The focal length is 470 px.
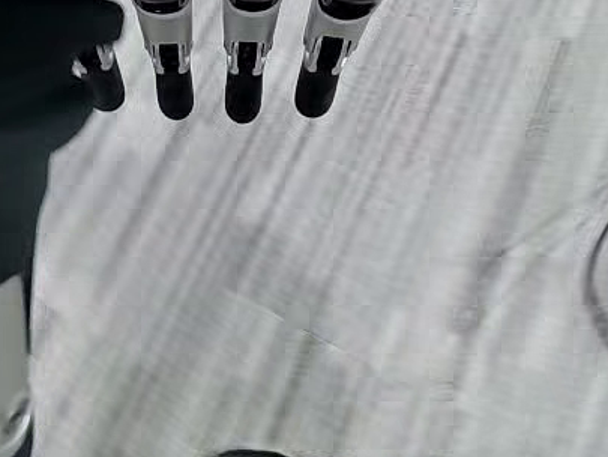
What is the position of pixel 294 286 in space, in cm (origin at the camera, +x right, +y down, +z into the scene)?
(-1.2, 7.1, 59.5)

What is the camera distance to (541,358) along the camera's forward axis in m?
0.630

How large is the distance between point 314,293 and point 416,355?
5.40 inches

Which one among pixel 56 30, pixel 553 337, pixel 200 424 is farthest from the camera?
pixel 553 337

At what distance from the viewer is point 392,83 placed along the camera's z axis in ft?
2.186

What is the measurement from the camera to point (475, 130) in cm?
67.6

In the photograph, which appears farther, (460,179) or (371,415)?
(460,179)

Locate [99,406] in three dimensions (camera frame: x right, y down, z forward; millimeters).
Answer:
(-237, 209, 528)

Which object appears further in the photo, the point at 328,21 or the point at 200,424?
the point at 200,424

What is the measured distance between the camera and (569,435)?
617 millimetres

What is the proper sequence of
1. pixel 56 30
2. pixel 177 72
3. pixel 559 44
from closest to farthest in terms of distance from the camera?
pixel 56 30 → pixel 177 72 → pixel 559 44

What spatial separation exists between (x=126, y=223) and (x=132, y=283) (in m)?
0.077

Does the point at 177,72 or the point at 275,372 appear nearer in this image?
the point at 177,72

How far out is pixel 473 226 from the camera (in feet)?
2.133

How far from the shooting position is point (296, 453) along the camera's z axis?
559mm

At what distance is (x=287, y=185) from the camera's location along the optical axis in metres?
0.617

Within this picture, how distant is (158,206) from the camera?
583 mm

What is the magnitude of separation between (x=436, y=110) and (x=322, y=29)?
1.801 feet

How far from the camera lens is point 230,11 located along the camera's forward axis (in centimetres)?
15.3

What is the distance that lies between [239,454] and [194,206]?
0.296 metres

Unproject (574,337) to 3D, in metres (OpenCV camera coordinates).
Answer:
(0.315, 0.128, 0.642)

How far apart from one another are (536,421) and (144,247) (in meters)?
0.501

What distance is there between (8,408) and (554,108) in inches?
29.95
